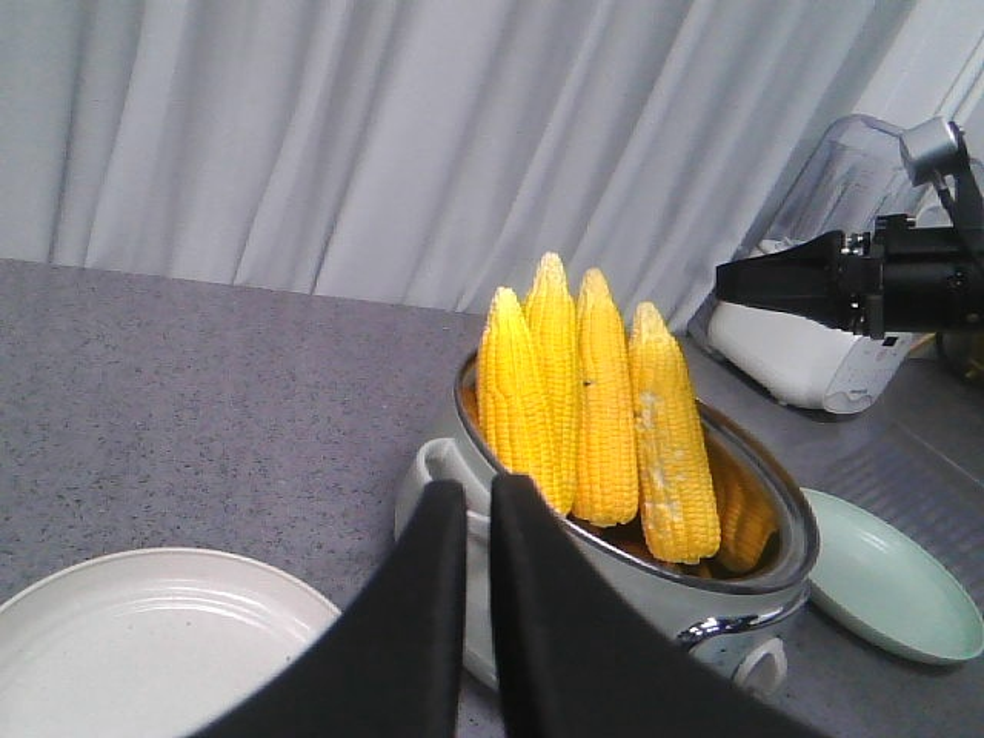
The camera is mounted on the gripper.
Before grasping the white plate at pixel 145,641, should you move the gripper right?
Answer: Nope.
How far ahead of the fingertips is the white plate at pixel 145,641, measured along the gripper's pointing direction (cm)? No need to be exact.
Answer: 20 centimeters.
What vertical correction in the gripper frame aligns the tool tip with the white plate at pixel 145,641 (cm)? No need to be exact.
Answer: 21 centimeters down.
